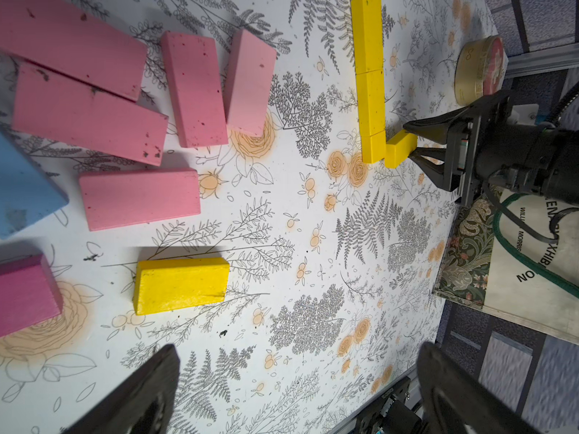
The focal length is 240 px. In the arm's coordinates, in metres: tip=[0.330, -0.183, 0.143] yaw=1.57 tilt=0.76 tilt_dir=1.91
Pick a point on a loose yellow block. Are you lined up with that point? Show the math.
Loose yellow block: at (180, 285)
Where the gripper would land if it went straight down: (193, 264)
Offset right in the picture ≈ -0.010 m
Offset up in the picture ≈ -0.012 m
Picture right, in the arm's axes = (cos(yaw), sin(yaw)) = (cos(1.57), sin(1.57)) = (0.001, 1.000)
Picture up, in the arm's axes = (-sin(yaw), cos(yaw)) = (-1.000, 0.001)
Move = offset right × picture right + offset up × picture up = -0.010 × (0.001, 1.000) + (-0.012) × (-1.000, 0.001) = (0.012, -0.010) m
Target = tip + move = (0.330, -0.183) + (0.012, -0.010) = (0.342, -0.193) m
Length of the move = √(0.012² + (-0.010)²) = 0.016 m
Lined up (within 0.02 m)? 0.016 < 0.02, so yes
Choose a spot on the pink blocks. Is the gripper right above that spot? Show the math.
Pink blocks: at (192, 90)
Where the gripper would land if it went straight down: (193, 264)
Offset right in the picture ≈ 0.008 m
Offset up in the picture ≈ 0.107 m
Picture right, in the arm's axes = (cos(yaw), sin(yaw)) = (cos(1.57), sin(1.57)) = (0.001, 1.000)
Picture up, in the arm's axes = (-sin(yaw), cos(yaw)) = (-1.000, 0.001)
Move = offset right × picture right + offset up × picture up = 0.008 × (0.001, 1.000) + 0.107 × (-1.000, 0.001) = (-0.107, 0.008) m
Target = tip + move = (0.330, -0.183) + (-0.107, 0.008) = (0.223, -0.175) m
Length of the move = √((-0.107)² + 0.008²) = 0.107 m
Lined up (within 0.02 m)? 0.107 ≥ 0.02, so no
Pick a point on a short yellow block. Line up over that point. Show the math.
Short yellow block: at (400, 149)
Where the gripper would land if it went straight down: (193, 264)
Offset right in the picture ≈ 0.263 m
Offset up in the picture ≈ 0.075 m
Picture right, in the arm's axes = (cos(yaw), sin(yaw)) = (cos(1.57), sin(1.57)) = (0.001, 1.000)
Picture up, in the arm's axes = (-sin(yaw), cos(yaw)) = (-1.000, 0.001)
Move = offset right × picture right + offset up × picture up = 0.263 × (0.001, 1.000) + 0.075 × (-1.000, 0.001) = (-0.075, 0.263) m
Target = tip + move = (0.330, -0.183) + (-0.075, 0.263) = (0.255, 0.080) m
Length of the move = √((-0.075)² + 0.263²) = 0.273 m
Lined up already (within 0.02 m)? 0.273 ≥ 0.02, so no
